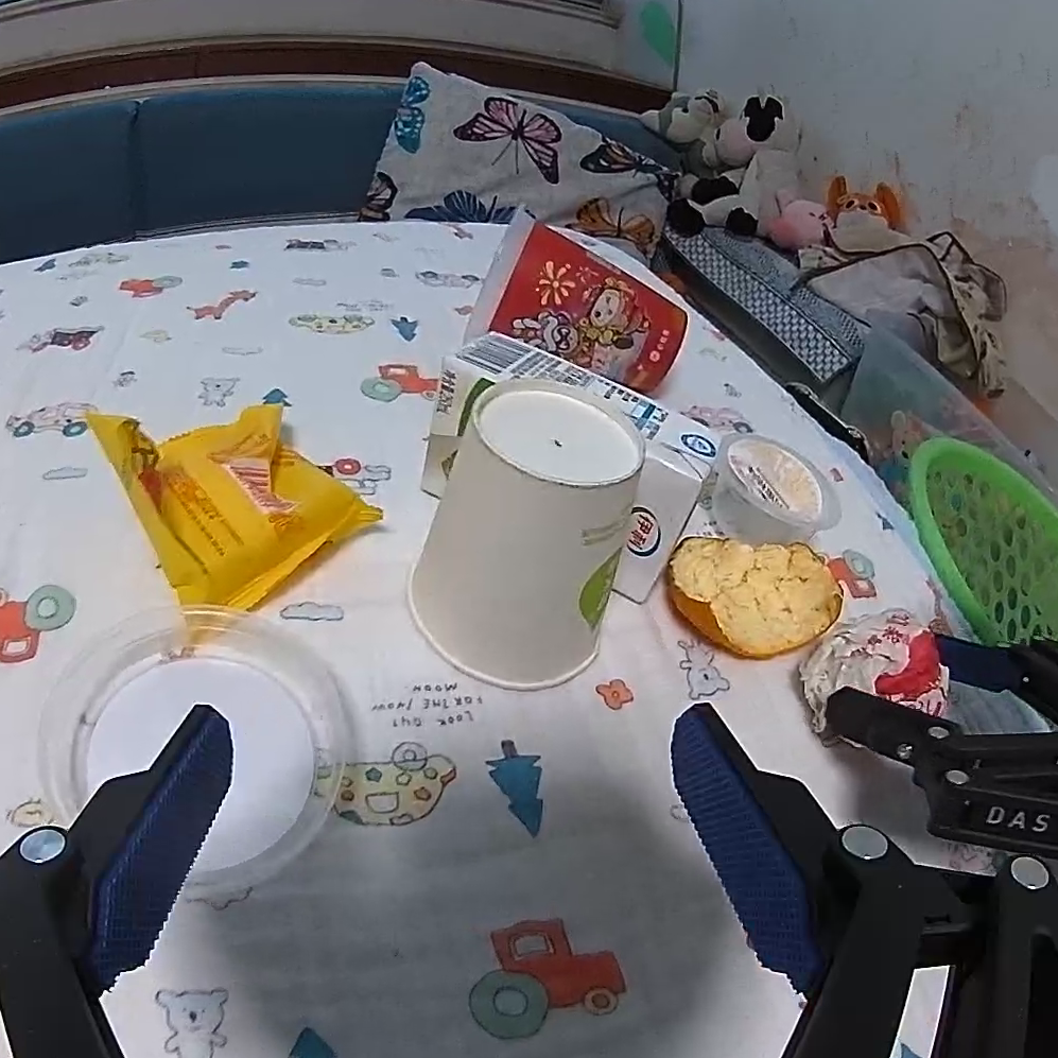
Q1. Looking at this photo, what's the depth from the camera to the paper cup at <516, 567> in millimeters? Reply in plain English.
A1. Maybe 189 mm.

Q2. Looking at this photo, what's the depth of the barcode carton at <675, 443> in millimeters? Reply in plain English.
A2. Maybe 225 mm.

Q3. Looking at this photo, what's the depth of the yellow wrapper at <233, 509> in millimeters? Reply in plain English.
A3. Maybe 222 mm.

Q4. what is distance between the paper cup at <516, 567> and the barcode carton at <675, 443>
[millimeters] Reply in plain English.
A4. Roughly 84 mm.

